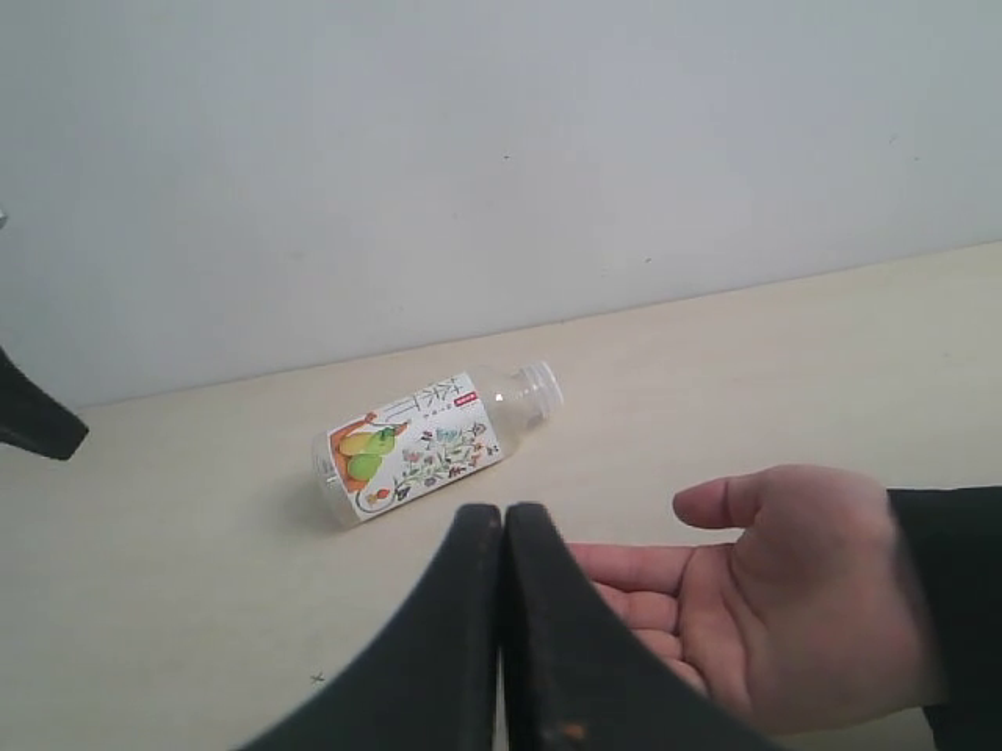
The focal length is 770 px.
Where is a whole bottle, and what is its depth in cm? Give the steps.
Location: (421, 445)
Edges: (321, 486), (557, 384)
Size in pixels = √((557 − 321)² + (486 − 384)²) = 257 px
True size ≈ 16.7 cm
Distance from the camera = focal length × true size / size in pixels = 770 × 16.7 / 257 = 50.0 cm
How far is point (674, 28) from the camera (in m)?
0.48
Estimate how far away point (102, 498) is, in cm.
63.2
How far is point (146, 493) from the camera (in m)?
0.61
